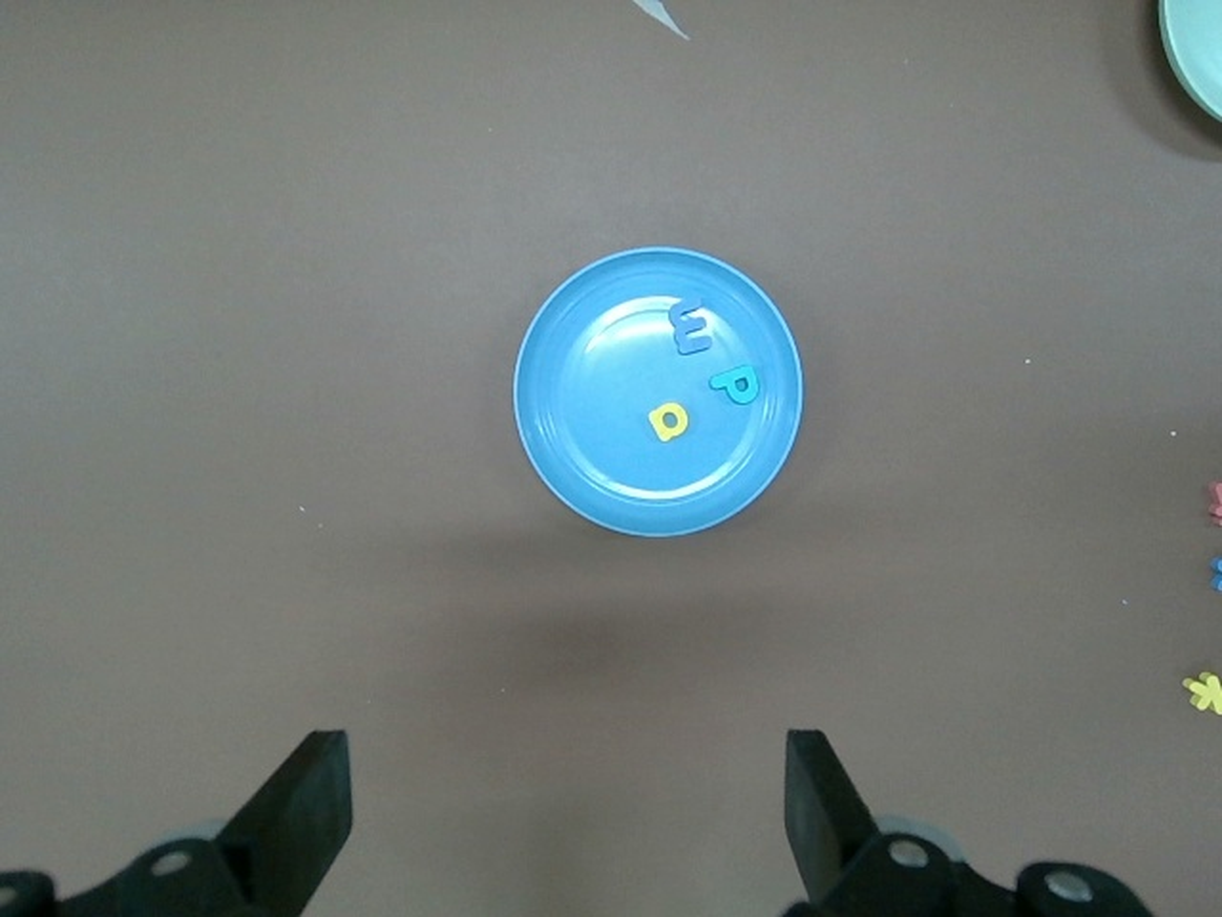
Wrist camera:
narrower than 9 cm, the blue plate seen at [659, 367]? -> no
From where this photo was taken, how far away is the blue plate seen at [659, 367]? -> 522 mm
